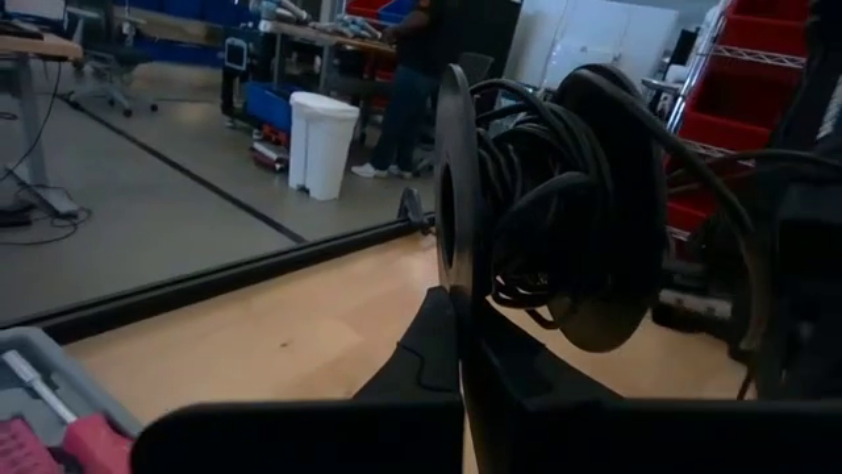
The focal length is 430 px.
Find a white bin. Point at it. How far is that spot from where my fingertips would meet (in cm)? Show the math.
Where the fingertips would meet: at (463, 315), depth ≈ 11.0 cm
White bin: at (325, 116), depth ≈ 263.7 cm
Ahead = object depth - fingertip depth = 263.7 - 11.0 = 252.7 cm
Right of the fingertips ≈ -61.9 cm
Down from the fingertips ≈ -78.9 cm
Total distance = √(ahead² + right² + down²) = √(252.7² + (-61.9)² + (-78.9)²) = 271.9 cm
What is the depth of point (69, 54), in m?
1.766
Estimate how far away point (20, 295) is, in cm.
143.8
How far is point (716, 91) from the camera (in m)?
1.665
